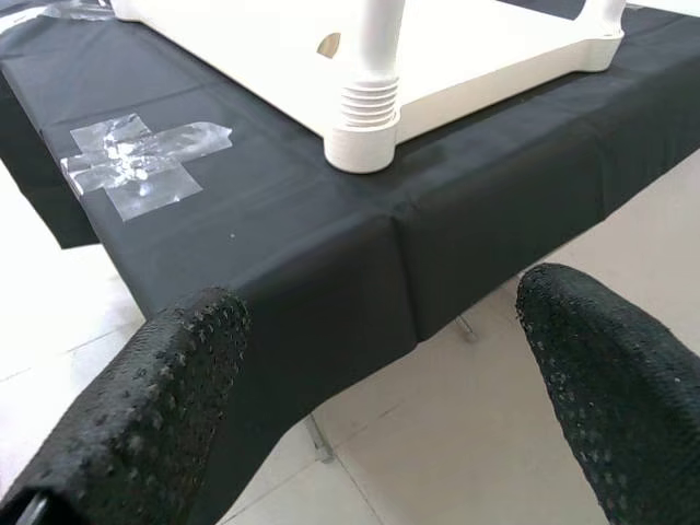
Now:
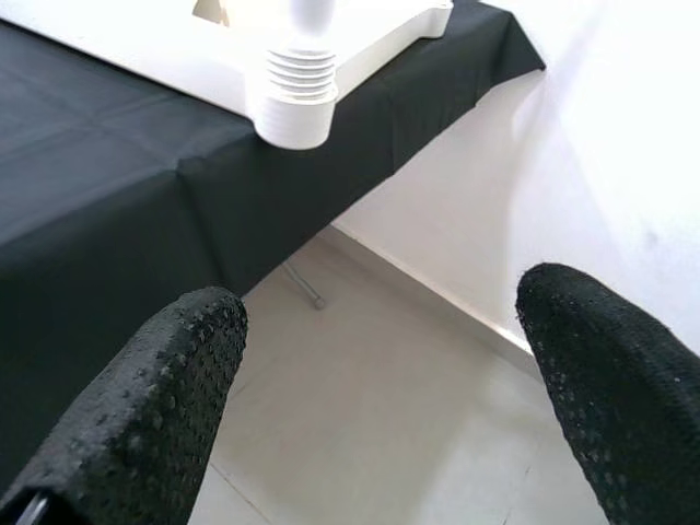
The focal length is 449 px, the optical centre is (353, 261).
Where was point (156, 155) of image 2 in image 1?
[373, 199]
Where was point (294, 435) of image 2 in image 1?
[435, 471]
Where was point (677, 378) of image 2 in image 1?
on the gripper
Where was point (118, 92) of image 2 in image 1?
hidden
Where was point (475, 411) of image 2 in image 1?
hidden
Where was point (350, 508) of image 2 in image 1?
out of view
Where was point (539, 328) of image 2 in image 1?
on the gripper
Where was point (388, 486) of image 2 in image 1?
out of view
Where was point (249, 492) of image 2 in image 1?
[385, 518]
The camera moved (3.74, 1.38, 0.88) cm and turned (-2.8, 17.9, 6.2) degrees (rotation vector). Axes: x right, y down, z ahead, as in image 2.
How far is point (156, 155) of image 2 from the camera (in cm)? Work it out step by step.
In image 1: (373, 199)
Lens distortion: small
Corrected for the turn = (373, 199) rotated by (2.8, -17.9, -6.2) degrees = (221, 179)
Parallax in x = 221 - 156 = 65 px
Pixels from centre = 221 - 353 = -132 px
Depth = (focal length × move right - pixels from centre × move ahead) / parallax = (449 × 3.74 - (-132) × 0.88) / 65 = (1679.26 - (-116.16)) / 65 = 1795.42 / 65 = 27.6 cm
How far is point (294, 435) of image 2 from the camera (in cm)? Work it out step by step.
In image 1: (435, 471)
Lens distortion: small
Corrected for the turn = (435, 471) rotated by (2.8, -17.9, -6.2) degrees = (314, 440)
Parallax in x = 314 - 294 = 20 px
Pixels from centre = 314 - 353 = -39 px
Depth = (focal length × move right - pixels from centre × move ahead) / parallax = (449 × 3.74 - (-39) × 0.88) / 20 = (1679.26 - (-34.32)) / 20 = 1713.58 / 20 = 85.7 cm
